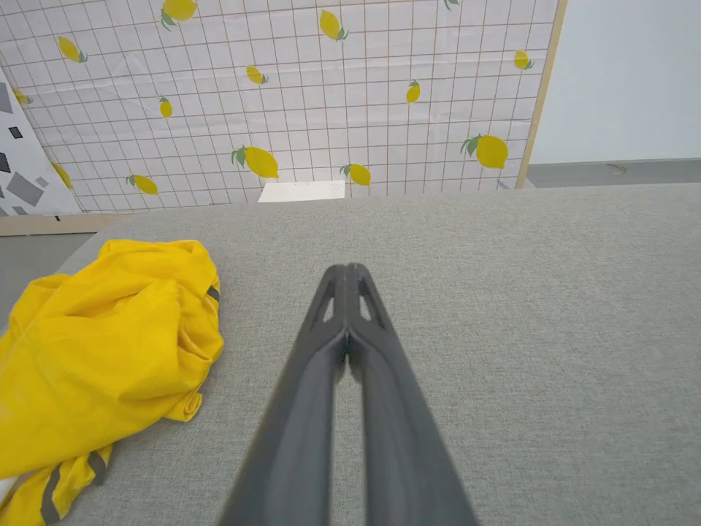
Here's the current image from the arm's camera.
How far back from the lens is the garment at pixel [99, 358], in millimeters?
186 millimeters.

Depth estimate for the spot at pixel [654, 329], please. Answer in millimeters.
256 millimeters.

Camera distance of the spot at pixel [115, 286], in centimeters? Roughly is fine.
23 centimeters.

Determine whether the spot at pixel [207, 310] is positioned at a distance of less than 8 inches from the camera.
No.

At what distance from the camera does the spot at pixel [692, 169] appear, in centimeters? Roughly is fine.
114 centimeters.

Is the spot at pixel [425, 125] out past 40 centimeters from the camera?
Yes.

